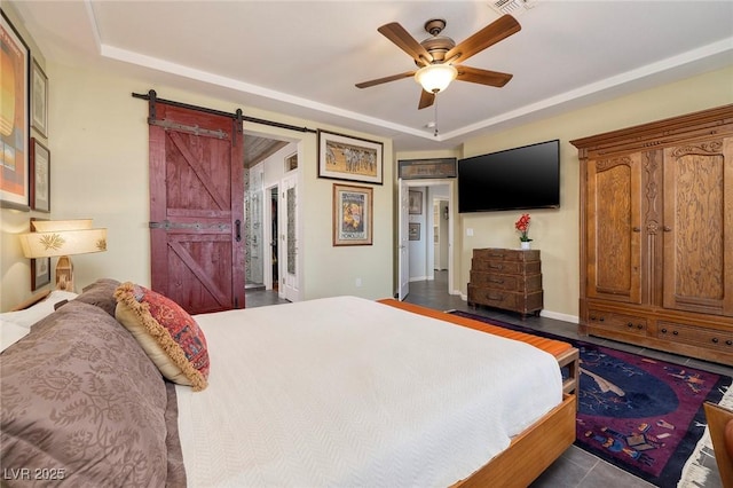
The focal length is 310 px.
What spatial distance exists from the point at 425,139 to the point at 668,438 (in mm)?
4275

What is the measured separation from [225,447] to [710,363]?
3.77 meters

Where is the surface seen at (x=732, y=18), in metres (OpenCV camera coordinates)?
(2.69, -1.66, 2.29)

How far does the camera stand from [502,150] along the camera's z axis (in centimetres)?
452

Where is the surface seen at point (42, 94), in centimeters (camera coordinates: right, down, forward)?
(-253, -117, 243)

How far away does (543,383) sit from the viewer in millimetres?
1317

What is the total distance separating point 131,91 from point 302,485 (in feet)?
12.1

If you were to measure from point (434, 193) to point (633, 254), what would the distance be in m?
5.42

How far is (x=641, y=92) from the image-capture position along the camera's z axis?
10.9 feet

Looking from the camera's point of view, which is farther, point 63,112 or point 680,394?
point 63,112

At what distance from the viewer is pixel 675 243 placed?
2.81 metres

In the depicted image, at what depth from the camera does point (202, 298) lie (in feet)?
11.0

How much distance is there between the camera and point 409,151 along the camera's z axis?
565 cm

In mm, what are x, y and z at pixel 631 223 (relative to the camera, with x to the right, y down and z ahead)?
(2589, -196, 3041)

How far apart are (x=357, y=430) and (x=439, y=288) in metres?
5.88

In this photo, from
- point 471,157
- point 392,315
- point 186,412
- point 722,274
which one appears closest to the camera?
point 186,412

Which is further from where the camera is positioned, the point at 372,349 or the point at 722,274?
the point at 722,274

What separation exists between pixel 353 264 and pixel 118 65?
3251 mm

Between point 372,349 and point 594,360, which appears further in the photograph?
point 594,360

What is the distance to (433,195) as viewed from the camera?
8.14 meters

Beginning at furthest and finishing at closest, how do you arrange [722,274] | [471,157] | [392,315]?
[471,157]
[722,274]
[392,315]

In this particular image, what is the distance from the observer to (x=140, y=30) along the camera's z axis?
7.81ft

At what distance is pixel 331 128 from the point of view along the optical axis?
14.0 ft
